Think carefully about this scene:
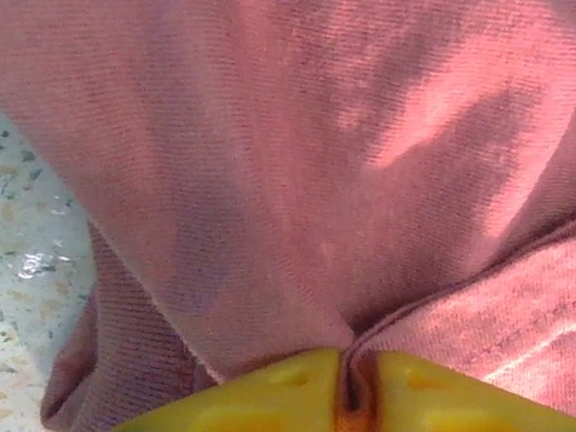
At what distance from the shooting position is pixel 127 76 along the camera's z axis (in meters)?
0.075

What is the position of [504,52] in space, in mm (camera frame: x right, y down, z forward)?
(32, -24, 79)

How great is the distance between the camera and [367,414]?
83 mm

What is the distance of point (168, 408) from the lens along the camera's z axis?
0.073 meters

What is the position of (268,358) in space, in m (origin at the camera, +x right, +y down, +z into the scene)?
(-0.003, 0.021, 0.085)

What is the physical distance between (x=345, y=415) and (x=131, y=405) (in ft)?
0.129

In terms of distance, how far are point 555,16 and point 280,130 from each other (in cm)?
4.5

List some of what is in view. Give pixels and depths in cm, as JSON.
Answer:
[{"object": "pink shirt", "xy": [392, 90], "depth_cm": 8.0}]

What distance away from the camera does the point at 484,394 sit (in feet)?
0.238

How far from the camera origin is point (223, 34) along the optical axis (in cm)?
7.7

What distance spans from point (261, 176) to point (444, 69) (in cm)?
3.1

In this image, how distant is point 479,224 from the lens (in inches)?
3.48

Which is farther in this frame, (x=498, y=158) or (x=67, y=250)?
(x=67, y=250)

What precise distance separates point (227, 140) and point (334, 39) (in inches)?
0.83

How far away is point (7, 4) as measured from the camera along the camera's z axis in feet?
0.233

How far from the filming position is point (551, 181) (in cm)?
9.4

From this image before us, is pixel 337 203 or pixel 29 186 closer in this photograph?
pixel 337 203
